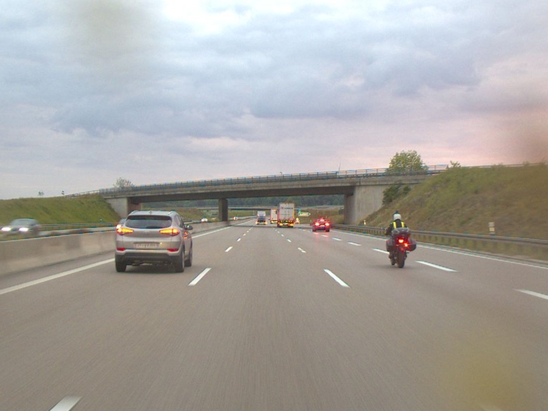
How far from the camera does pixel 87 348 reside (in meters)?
9.89

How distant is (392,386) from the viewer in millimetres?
7701

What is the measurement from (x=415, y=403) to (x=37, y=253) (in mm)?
18411

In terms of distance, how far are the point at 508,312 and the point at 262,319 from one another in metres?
4.38

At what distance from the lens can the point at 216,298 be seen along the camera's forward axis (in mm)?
16093

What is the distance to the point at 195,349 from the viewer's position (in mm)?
9929

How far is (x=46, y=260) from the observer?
24.3m

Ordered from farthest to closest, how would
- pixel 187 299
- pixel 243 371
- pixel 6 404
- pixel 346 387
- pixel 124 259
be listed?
pixel 124 259
pixel 187 299
pixel 243 371
pixel 346 387
pixel 6 404

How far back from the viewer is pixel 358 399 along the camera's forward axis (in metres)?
7.16

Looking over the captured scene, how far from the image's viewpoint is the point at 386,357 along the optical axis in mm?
9358

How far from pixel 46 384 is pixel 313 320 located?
5.63 metres

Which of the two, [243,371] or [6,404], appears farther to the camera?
[243,371]

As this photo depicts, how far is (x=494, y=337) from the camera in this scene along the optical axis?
433 inches

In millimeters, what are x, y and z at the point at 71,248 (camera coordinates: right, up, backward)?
(-6927, -1409, -27806)

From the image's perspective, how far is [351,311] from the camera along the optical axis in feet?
46.1

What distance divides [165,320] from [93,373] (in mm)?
4340

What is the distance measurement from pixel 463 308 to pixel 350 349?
530 cm

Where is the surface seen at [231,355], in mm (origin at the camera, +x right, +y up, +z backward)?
(-492, -1684, -9549)

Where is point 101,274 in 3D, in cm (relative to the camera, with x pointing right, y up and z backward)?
(-485, -185, -2287)

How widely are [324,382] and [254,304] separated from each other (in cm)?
716

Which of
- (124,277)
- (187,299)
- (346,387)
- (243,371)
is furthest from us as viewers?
(124,277)

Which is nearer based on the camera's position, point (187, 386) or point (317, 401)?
point (317, 401)

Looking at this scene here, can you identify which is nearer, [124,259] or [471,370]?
[471,370]
